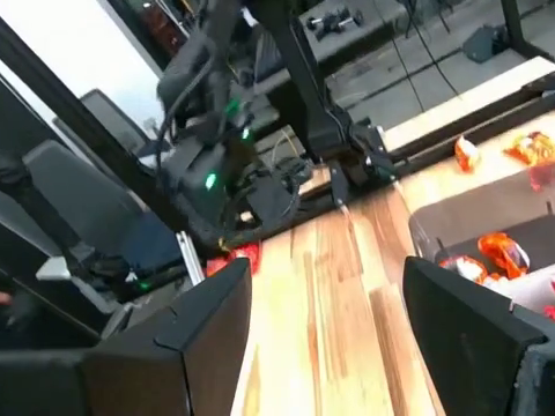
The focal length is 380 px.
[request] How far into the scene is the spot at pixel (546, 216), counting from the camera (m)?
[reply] 0.470
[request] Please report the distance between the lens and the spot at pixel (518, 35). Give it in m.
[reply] 2.292
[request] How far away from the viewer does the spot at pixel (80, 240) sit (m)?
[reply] 0.839
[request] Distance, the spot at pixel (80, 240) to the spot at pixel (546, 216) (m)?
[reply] 0.866
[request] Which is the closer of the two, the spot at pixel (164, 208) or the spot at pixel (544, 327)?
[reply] spot at pixel (544, 327)
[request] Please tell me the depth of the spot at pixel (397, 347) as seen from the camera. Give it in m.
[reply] 0.464
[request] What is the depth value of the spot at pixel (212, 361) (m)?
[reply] 0.071
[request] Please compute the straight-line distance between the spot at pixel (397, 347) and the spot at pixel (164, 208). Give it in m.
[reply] 0.490
